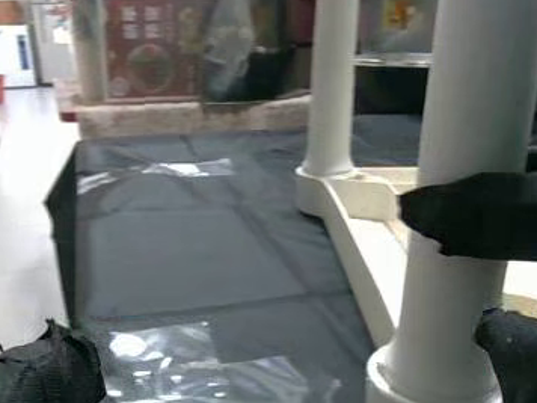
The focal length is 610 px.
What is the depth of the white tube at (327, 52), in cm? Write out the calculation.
Actual size ≈ 3.5 cm
Endpoints: (313, 51), (354, 55)
Apparent size = √((354 - 313)² + (55 - 51)²) = 41 px
Distance from the camera = focal length × actual size / apparent size = 610 × 3.5 / 41 = 52.1 cm
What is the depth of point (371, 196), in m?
0.525
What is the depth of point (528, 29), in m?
0.186
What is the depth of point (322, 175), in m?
0.545
